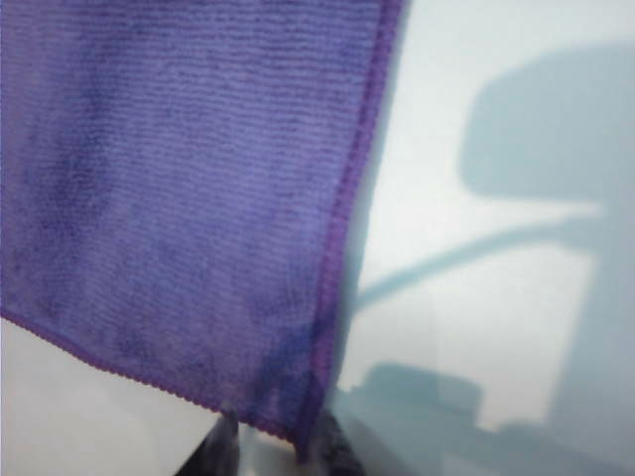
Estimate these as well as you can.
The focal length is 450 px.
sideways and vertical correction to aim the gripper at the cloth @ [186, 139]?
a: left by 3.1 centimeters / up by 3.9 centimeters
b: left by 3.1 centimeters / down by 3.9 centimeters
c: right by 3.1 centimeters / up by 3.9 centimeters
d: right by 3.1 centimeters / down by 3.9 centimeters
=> a
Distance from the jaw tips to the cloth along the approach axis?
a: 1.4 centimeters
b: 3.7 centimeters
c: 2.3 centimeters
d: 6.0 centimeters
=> d
